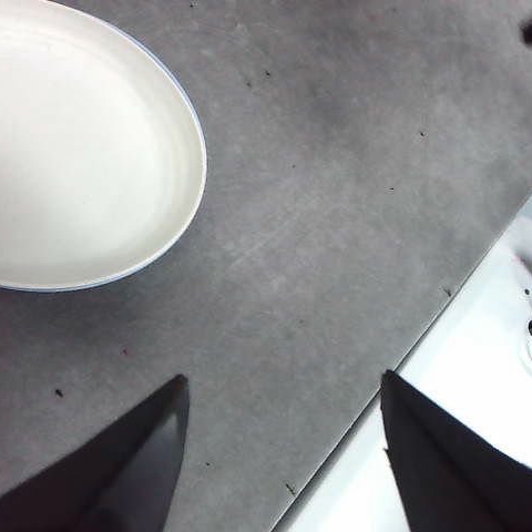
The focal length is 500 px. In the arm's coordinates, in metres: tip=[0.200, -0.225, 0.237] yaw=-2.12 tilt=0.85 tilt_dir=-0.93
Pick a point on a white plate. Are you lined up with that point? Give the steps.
White plate: pixel (68, 155)
Where the gripper would land if lowered straight down: (152, 450)
Offset right in the image ≈ -0.076 m
Offset up in the image ≈ 0.180 m
Image right, in the arm's axes = (cos(yaw), sin(yaw)) = (cos(-2.12), sin(-2.12)) = (-0.522, -0.853)
Image up, in the arm's axes = (-sin(yaw), cos(yaw)) = (0.853, -0.522)
Move = offset right * image right + offset up * image up = -0.076 * (-0.522, -0.853) + 0.180 * (0.853, -0.522) = (0.193, -0.029) m
Target = tip + move = (0.200, -0.225) + (0.193, -0.029) = (0.393, -0.254) m
Distance to move = sqrt(0.193^2 + (-0.029)^2) = 0.195 m
Lined up (within 0.02 m)? 0.195 >= 0.02, so no
